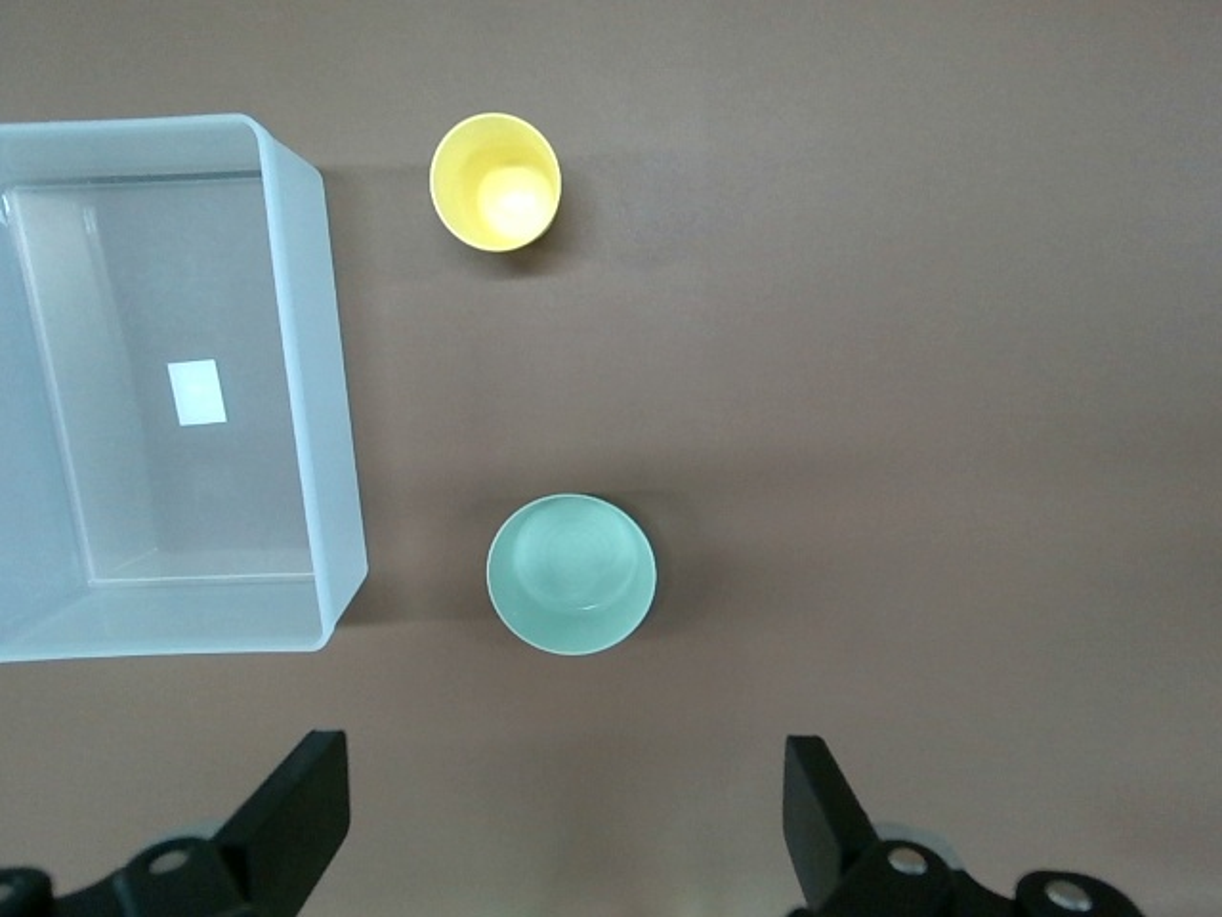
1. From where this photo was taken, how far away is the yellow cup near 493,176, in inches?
It's 19.6 in away.
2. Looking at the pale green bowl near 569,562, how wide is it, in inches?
Roughly 4.8 in.
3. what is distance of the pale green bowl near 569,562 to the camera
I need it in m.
The depth is 0.571 m.
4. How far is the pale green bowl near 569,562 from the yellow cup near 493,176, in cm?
About 28.3 cm.
